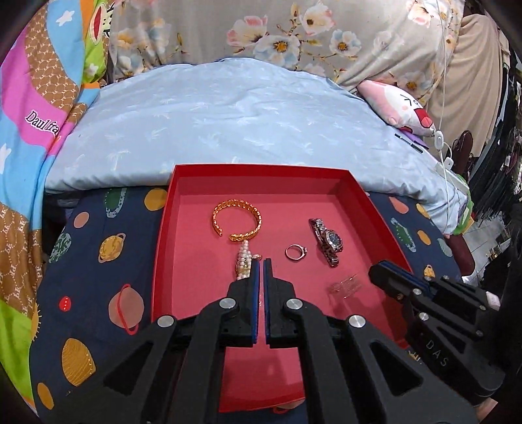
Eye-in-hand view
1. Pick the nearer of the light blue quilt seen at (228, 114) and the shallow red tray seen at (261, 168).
the shallow red tray
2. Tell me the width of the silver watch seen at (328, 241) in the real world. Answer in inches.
1.0 in
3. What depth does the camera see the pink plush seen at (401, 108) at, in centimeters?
64.3 cm
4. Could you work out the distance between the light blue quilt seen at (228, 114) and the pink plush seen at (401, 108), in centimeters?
79.1 cm
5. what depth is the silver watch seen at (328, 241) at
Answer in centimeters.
21.8 cm
